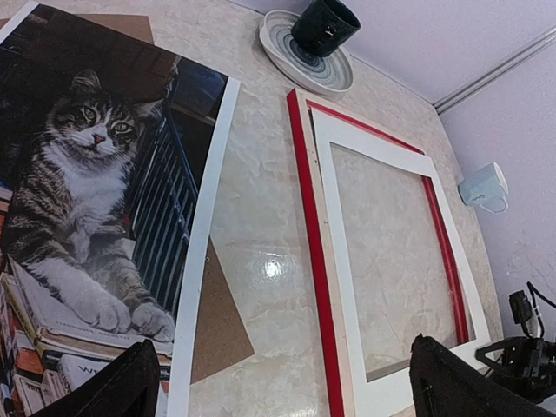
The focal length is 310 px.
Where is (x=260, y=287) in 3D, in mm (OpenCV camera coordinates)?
(-17, 73, 277)

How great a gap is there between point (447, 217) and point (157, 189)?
52.7 cm

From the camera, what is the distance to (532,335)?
34.6 cm

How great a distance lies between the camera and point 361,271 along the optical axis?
14.19 inches

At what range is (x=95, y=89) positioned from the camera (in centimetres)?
24.7

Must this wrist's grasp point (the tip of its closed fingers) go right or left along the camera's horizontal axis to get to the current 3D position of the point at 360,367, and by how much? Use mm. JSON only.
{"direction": "right", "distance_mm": 89}

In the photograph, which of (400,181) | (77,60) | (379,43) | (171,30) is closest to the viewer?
(77,60)

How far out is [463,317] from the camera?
0.450 m

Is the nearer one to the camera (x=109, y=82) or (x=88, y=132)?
(x=88, y=132)

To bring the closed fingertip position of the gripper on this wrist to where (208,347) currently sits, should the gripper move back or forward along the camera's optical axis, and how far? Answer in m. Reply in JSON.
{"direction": "forward", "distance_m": 0.130}

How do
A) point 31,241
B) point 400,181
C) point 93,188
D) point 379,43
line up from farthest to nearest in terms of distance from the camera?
1. point 379,43
2. point 400,181
3. point 93,188
4. point 31,241

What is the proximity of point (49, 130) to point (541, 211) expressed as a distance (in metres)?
0.959

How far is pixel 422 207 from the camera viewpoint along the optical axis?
509 millimetres

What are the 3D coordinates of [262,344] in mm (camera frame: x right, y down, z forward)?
(-14, 121, 256)

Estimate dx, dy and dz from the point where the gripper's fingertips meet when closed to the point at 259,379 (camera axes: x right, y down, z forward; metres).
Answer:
(-0.018, 0.099, 0.147)

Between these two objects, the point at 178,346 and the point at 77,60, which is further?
the point at 77,60

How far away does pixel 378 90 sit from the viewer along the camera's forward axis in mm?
595

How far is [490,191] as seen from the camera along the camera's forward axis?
1.918 ft

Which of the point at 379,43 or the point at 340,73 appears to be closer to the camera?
the point at 340,73

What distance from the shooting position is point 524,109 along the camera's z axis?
24.71 inches

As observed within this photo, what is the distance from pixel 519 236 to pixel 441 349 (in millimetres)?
812

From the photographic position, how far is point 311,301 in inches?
11.94

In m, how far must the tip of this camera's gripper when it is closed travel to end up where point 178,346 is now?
0.151

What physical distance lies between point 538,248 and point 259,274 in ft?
2.471

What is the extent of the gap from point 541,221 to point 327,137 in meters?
0.645

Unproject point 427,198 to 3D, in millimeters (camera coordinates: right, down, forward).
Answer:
(282, -19, 534)

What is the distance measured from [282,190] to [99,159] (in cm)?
19.2
